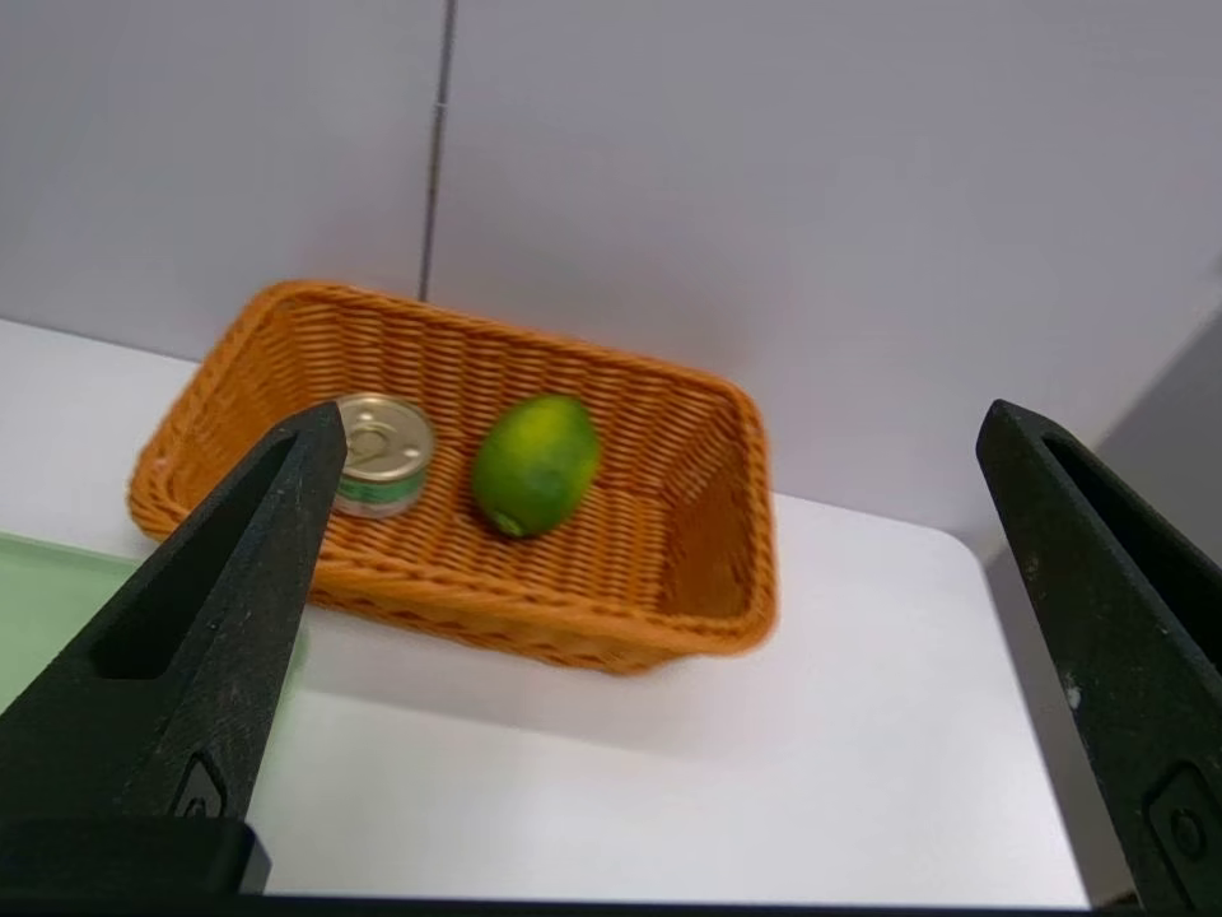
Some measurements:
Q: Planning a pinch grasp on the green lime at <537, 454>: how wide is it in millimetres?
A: Approximately 61 millimetres
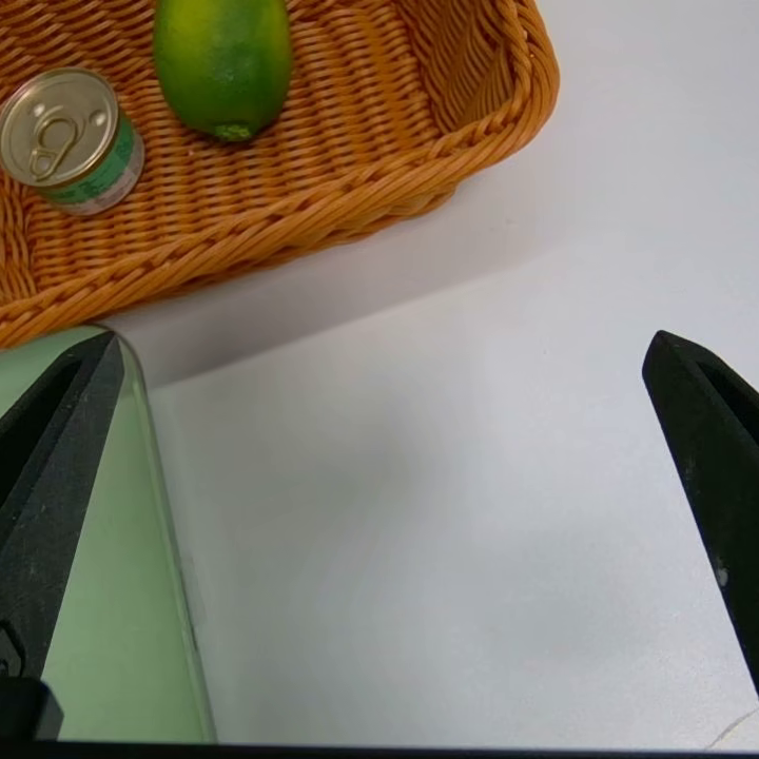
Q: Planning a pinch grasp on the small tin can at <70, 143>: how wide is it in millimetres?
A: Approximately 62 millimetres
